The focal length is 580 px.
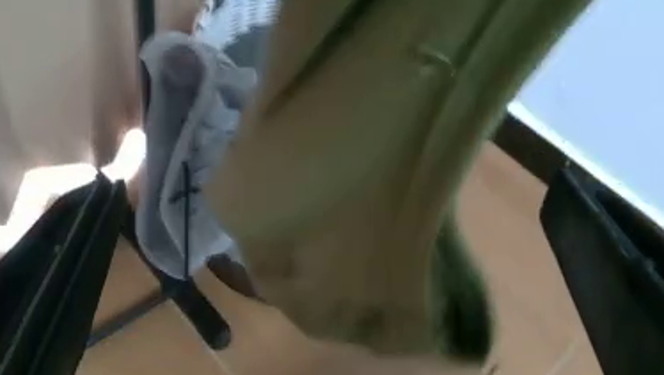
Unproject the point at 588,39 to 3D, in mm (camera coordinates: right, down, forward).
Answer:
(477, -276, 1143)

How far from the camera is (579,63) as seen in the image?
46.12 inches

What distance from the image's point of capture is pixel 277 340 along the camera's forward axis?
0.919 meters

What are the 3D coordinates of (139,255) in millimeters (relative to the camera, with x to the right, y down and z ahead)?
(-327, 113, 954)

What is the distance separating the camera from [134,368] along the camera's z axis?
2.740 ft

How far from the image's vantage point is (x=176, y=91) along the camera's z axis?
518 mm

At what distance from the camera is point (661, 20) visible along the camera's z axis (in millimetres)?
1044

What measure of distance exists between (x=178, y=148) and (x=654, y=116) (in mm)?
939

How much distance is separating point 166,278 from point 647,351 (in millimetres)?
879

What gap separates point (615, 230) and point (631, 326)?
0.022 m

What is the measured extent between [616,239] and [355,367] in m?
0.842

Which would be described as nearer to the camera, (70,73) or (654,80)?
(70,73)

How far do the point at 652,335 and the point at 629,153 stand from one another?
1183mm

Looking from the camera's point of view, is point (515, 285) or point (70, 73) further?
point (515, 285)

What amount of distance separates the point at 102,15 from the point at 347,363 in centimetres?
64.1

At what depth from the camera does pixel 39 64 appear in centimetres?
79.2

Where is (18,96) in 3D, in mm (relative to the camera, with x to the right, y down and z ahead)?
(-448, -130, 802)

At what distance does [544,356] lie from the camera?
1027 millimetres

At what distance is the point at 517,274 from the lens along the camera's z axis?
1125mm

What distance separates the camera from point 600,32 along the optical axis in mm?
1122
